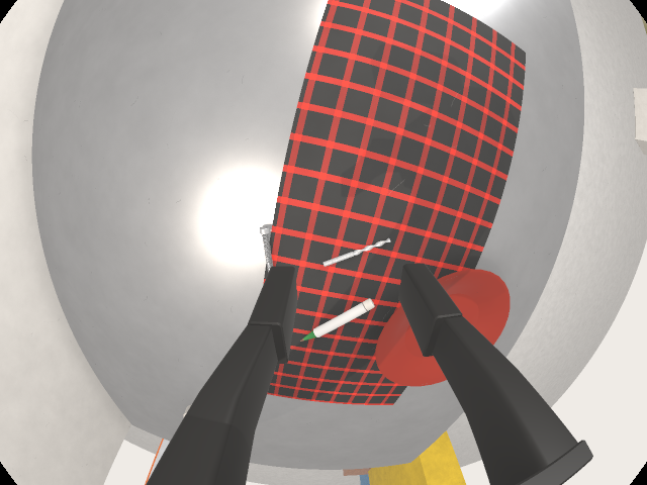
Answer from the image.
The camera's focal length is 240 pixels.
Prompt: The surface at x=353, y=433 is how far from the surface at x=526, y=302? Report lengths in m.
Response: 0.369 m

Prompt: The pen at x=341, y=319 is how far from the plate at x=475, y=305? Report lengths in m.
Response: 0.164 m

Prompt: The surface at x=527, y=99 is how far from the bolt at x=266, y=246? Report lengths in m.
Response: 0.318 m

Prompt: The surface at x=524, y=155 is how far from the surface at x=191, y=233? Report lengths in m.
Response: 0.356 m

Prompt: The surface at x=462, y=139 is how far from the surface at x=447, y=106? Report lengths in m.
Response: 0.034 m

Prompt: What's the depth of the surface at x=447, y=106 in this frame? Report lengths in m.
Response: Around 0.174 m.

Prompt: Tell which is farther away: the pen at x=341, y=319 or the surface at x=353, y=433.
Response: The surface at x=353, y=433 is further away.

